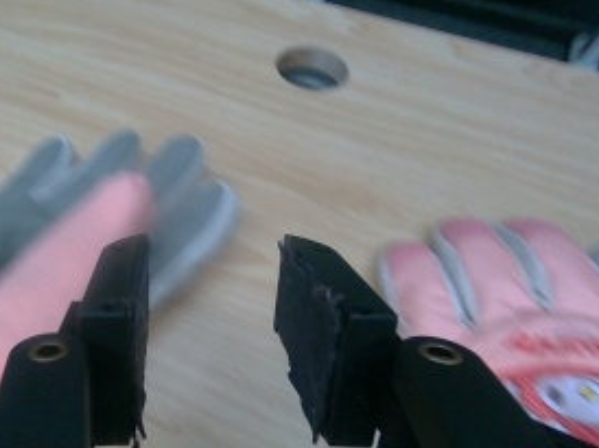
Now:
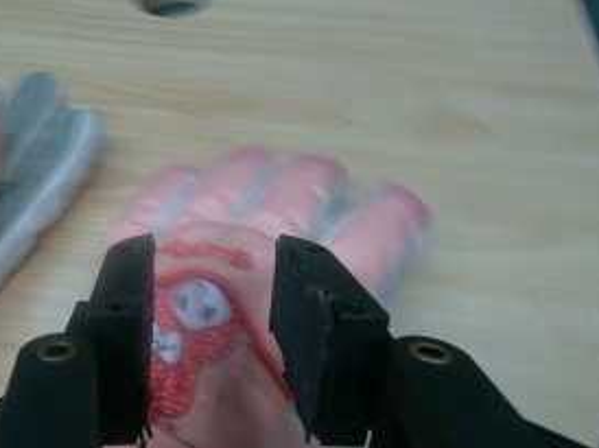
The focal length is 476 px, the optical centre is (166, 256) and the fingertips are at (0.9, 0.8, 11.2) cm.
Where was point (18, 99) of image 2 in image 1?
[166, 158]
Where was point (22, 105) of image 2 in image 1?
[169, 166]
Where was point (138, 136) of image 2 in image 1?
[265, 213]
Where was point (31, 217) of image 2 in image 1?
[168, 286]
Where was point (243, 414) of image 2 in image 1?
out of view
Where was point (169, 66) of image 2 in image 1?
[301, 143]
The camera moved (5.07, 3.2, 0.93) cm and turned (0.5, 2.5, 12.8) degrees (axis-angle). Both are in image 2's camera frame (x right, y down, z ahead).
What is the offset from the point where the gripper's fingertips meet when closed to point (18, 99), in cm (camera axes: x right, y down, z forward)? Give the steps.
Match in image 1: (166, 158)
Lens distortion: small
Without the rotation = (166, 158) rotated by (-0.5, -2.5, -12.8) degrees = (124, 167)
Shift in x = 124 - 18 = 106 px
Pixels from centre = 124 - 166 = -42 px
Depth = (focal length · move right - pixels from centre · move ahead) / shift = (476 · 5.07 - (-42) · 0.93) / 106 = (2413.32 - (-39.06)) / 106 = 2452.38 / 106 = 23.1 cm
Right of the camera = (x - centre x) · depth / focal length = (18 - 166) · 23.1 / 476 = -7.2 cm
Down from the camera = (y - centre y) · depth / focal length = (99 - 256) · 23.1 / 476 = -7.6 cm
Offset = (right, down, depth) - fingertips = (-7.2, -7.6, 23.1) - (0.9, 0.8, 11.2) = (-8.1, -8.4, 11.9) cm
Between the fingers? no
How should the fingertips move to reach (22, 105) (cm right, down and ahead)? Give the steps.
Match in image 1: (169, 166)
Lens distortion: small
Without the rotation = (169, 166) rotated by (-0.5, -2.5, -12.8) degrees = (129, 174)
Shift in x = 129 - 22 = 107 px
Pixels from centre = 129 - 166 = -37 px
Depth = (focal length · move right - pixels from centre · move ahead) / shift = (476 · 5.07 - (-37) · 0.93) / 107 = (2413.32 - (-34.41)) / 107 = 2447.73 / 107 = 22.9 cm
Right of the camera = (x - centre x) · depth / focal length = (22 - 166) · 22.9 / 476 = -6.9 cm
Down from the camera = (y - centre y) · depth / focal length = (105 - 256) · 22.9 / 476 = -7.3 cm
Offset = (right, down, depth) - fingertips = (-6.9, -7.3, 22.9) - (0.9, 0.8, 11.2) = (-7.8, -8.1, 11.7) cm
Between the fingers? no
